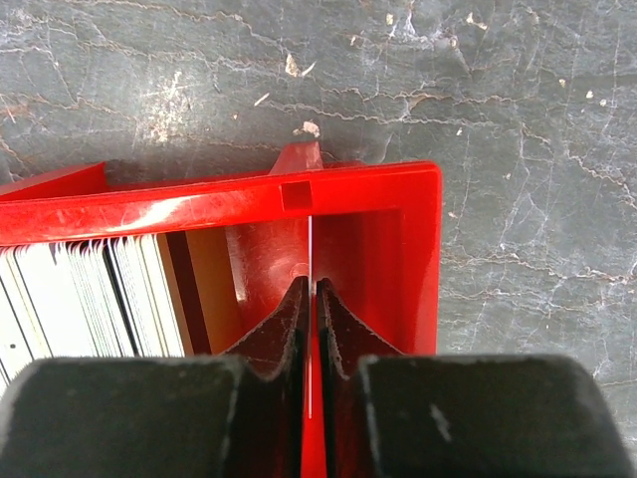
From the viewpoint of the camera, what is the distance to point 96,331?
129mm

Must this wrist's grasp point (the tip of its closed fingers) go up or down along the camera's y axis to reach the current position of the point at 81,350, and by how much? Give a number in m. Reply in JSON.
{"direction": "down", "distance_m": 0.019}

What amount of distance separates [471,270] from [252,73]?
0.134 metres

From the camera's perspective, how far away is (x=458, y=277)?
7.47 inches

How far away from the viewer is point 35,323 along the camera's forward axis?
127 mm

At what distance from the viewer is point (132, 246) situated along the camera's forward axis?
119 millimetres

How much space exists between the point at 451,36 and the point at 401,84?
0.085 ft

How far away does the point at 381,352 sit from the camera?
0.267 feet

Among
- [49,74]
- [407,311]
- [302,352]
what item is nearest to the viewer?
[302,352]

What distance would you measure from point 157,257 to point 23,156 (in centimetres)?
9.7

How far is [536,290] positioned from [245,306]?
145 mm

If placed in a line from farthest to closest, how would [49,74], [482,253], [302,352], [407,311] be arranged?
[482,253] > [49,74] > [407,311] > [302,352]

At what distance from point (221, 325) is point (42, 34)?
0.441ft

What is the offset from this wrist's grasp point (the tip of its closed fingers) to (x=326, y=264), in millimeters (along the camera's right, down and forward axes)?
(7, -7, 31)

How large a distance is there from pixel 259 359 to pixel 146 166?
0.124 meters

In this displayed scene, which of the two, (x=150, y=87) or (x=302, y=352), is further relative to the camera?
(x=150, y=87)

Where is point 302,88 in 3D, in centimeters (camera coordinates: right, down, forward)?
(-0.6, -6.2, 15.9)

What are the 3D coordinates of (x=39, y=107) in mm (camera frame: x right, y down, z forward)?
(-114, -55, 158)

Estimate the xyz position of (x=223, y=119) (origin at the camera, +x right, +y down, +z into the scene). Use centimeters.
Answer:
(-3.9, -5.0, 16.2)

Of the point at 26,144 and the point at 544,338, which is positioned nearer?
the point at 26,144

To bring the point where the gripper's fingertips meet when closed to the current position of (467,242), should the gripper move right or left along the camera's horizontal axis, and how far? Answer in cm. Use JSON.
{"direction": "right", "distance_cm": 7.3}

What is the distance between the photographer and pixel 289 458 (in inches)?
2.54

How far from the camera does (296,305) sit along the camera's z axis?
11.4cm

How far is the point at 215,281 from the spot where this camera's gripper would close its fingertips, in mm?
43

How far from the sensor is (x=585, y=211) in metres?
0.180

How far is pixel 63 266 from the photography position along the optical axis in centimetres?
12.0

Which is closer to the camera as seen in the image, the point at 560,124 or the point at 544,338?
the point at 560,124
